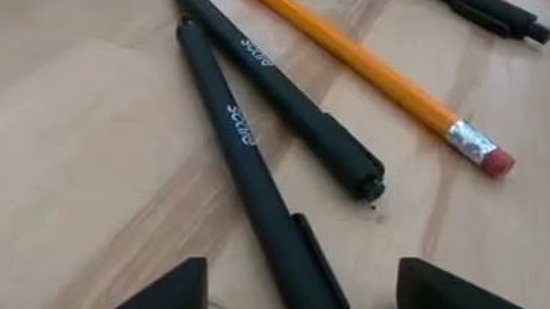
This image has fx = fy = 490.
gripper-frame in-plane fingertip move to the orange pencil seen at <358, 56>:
2.6 centimetres to the right and 4.1 centimetres up
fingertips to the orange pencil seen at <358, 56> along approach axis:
8.4 centimetres
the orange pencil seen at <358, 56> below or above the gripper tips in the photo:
above
